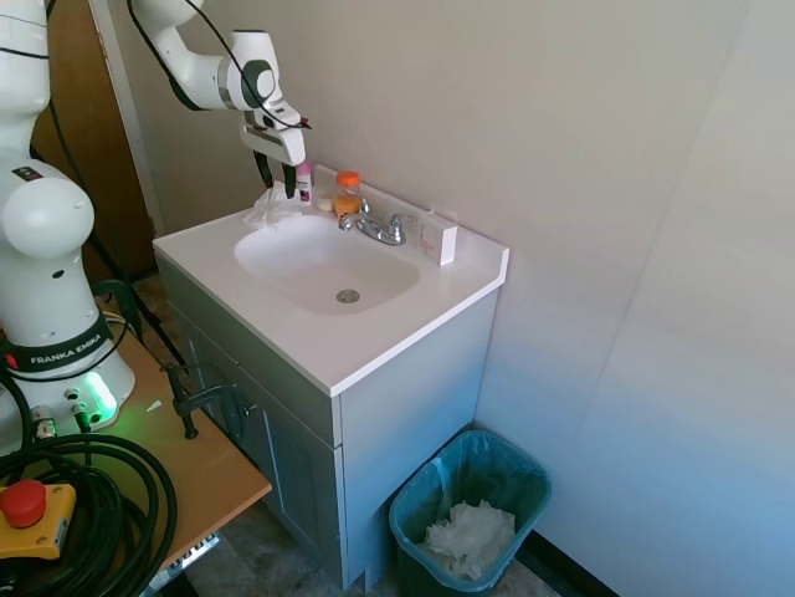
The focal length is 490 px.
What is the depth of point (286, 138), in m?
1.015
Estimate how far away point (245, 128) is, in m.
1.118
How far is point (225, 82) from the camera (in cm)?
89.5
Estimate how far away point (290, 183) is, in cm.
112.0
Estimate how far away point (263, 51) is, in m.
0.950
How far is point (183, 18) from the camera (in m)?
0.732
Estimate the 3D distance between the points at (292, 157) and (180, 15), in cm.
34.9
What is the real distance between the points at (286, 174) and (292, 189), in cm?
4.5
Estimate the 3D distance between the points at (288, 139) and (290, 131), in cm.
1.9
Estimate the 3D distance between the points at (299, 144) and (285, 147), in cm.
3.3
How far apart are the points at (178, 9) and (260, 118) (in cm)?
30.8
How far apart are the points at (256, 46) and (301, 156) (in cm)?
22.0
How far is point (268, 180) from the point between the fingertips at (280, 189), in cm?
4.1
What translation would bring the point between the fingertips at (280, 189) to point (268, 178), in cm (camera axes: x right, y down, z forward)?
-2.9, -2.9, 1.0
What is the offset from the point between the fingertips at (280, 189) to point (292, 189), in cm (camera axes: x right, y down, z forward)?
3.8, 0.8, -3.7
